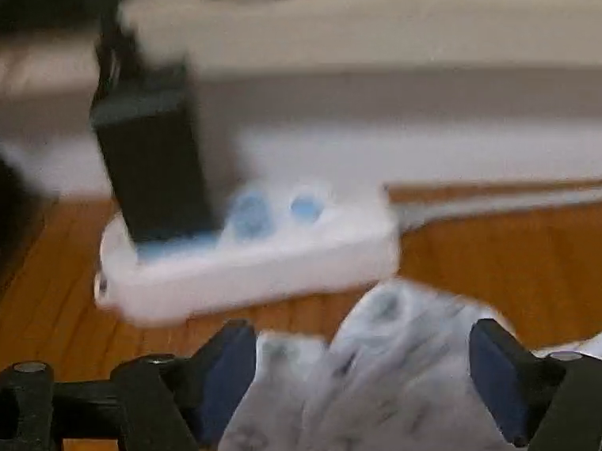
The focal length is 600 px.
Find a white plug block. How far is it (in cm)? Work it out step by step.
Location: (287, 241)
Opposite edges: (96, 277), (395, 218)
Apparent span = sqrt((395 - 96)^2 + (277 - 218)^2) = 305 px
Real span ≈ 13.0 cm
Distance from the camera = focal length * real span / apparent span = 600 * 13.0 / 305 = 25.6 cm
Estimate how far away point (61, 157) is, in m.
0.30
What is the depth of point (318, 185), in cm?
27.1
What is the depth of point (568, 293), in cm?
25.2
